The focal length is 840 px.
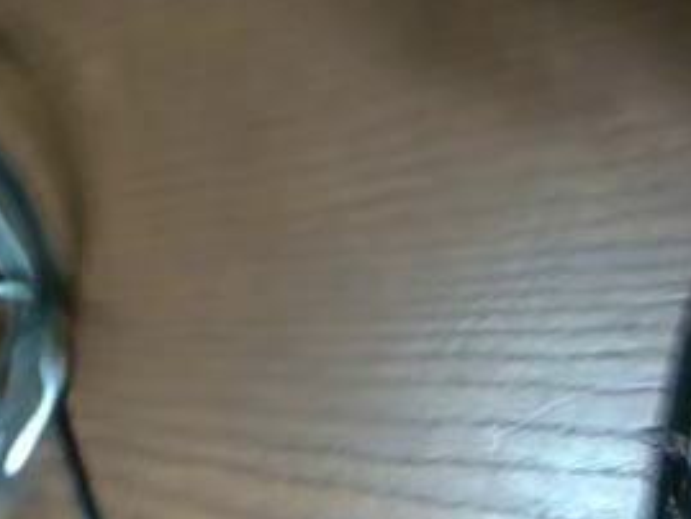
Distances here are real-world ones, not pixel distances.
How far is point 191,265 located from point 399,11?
0.264ft

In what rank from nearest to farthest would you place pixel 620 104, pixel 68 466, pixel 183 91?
pixel 620 104, pixel 183 91, pixel 68 466

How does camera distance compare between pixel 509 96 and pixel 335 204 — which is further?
pixel 335 204

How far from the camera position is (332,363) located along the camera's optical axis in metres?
0.194

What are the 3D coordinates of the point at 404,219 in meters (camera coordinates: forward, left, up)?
(0.180, -0.012, 0.009)

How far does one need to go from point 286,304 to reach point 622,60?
89mm

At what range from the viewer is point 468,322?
177 mm

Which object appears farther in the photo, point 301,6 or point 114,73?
point 114,73

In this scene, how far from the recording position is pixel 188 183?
20.4 centimetres

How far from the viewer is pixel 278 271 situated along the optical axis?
19.6 cm

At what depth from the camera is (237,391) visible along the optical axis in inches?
8.18

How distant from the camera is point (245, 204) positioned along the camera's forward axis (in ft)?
0.647

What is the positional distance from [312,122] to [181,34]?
0.042 metres

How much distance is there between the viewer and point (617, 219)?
6.34 inches

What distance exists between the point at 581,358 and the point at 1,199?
0.166 m

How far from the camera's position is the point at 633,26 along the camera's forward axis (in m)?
0.154

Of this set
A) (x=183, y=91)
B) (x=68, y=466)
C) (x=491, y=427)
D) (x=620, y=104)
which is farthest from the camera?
(x=68, y=466)

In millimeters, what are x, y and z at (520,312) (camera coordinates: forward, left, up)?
(172, -34, -10)

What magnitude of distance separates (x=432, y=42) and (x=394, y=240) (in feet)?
0.137

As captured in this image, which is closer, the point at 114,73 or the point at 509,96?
the point at 509,96

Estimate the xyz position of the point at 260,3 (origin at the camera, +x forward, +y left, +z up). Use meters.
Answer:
(0.186, 0.019, 0.058)

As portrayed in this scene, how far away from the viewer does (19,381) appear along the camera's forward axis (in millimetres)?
234
